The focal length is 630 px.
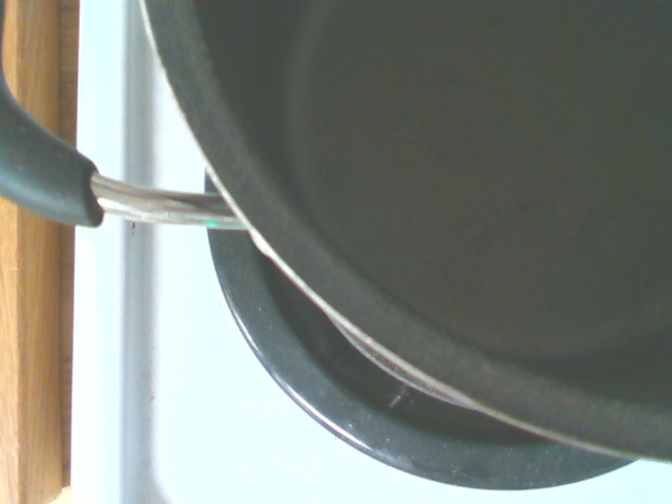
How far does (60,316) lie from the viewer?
22.2 centimetres

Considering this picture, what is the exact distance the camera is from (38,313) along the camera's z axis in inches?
8.41

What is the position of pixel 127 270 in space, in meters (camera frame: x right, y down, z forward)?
(-0.072, 0.008, 0.220)

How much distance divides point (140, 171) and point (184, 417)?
0.085m

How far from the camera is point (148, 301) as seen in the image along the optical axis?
0.219m

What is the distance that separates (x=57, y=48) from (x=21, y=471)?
14.2cm

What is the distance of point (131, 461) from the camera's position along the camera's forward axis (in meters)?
0.218

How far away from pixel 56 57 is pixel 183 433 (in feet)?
0.447

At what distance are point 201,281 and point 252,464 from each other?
64 mm

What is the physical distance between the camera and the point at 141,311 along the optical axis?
21.9cm

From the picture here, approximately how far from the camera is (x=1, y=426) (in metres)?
0.205

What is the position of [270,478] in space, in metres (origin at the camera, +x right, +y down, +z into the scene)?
(-0.023, 0.078, 0.216)

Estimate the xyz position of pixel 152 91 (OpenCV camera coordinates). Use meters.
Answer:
(-0.064, -0.053, 0.221)

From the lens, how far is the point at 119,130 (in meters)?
0.221

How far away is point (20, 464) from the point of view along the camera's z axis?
0.674 ft

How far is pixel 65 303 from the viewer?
0.223 m

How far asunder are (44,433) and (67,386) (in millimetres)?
16
